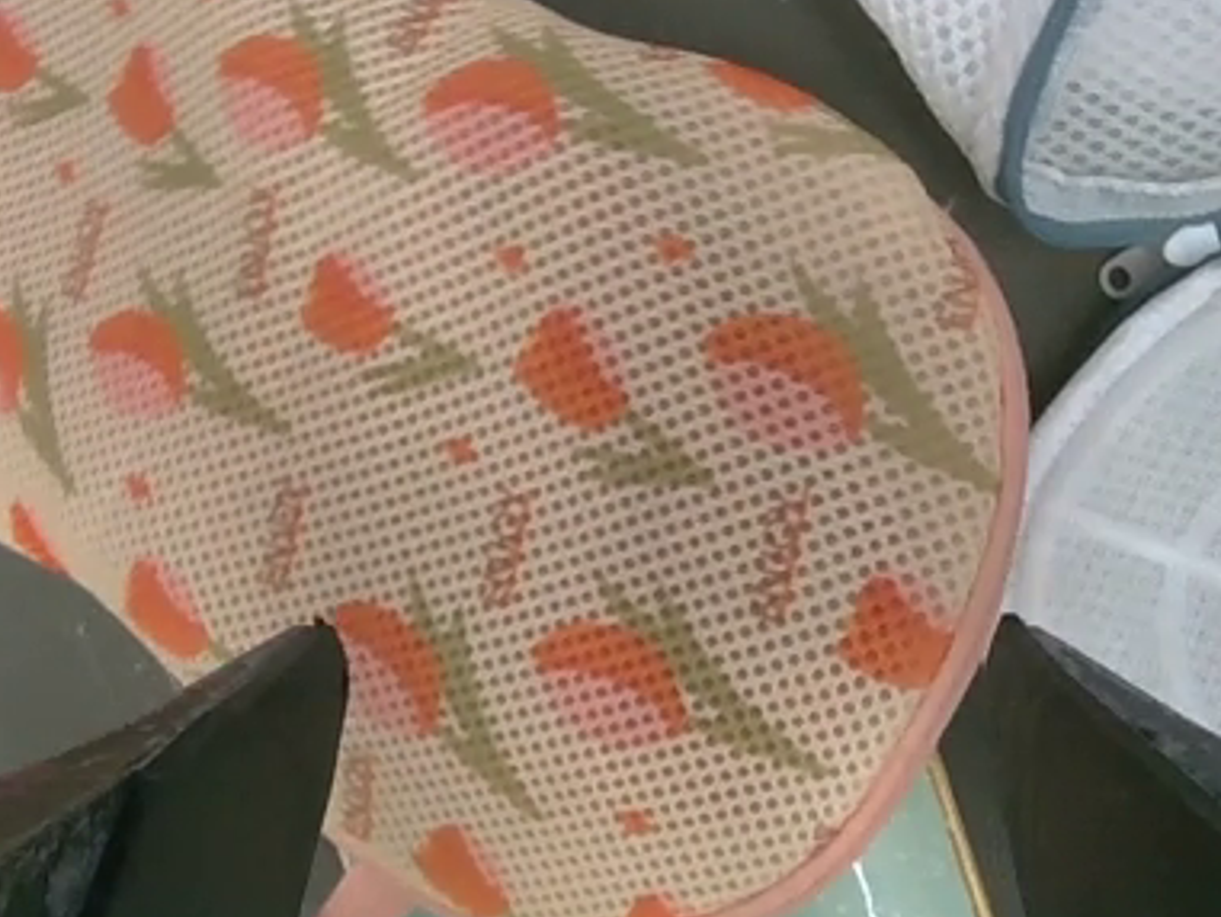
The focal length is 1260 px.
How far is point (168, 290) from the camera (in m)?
0.27
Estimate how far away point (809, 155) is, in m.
0.22
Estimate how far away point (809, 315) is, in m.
0.21
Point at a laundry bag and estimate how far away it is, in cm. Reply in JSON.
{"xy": [270, 270], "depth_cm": 25.7}
